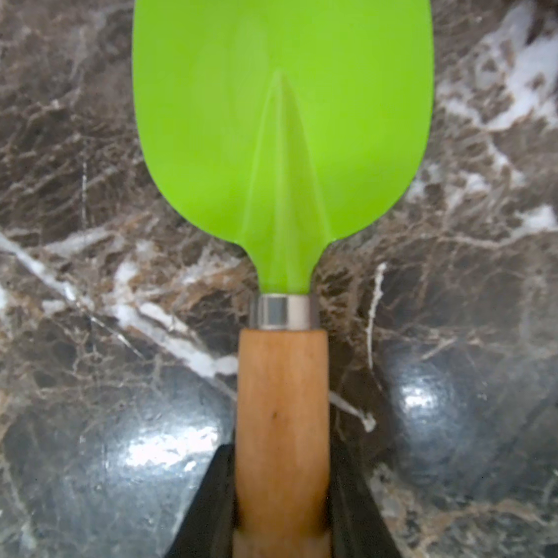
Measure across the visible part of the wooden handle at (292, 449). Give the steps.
Actual span: about 2.1 cm
Edges: (235, 449), (329, 449)
Apparent span = 329 - 235 = 94 px
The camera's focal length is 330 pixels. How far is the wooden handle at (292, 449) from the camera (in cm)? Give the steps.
Distance from the camera = focal length * actual span / apparent span = 330 * 2.1 / 94 = 7.4 cm
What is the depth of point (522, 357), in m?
0.091
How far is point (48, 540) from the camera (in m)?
0.109
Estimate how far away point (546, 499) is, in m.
0.095
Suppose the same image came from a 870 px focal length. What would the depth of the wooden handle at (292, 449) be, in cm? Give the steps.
Distance from the camera = focal length * actual span / apparent span = 870 * 2.1 / 94 = 19.4 cm
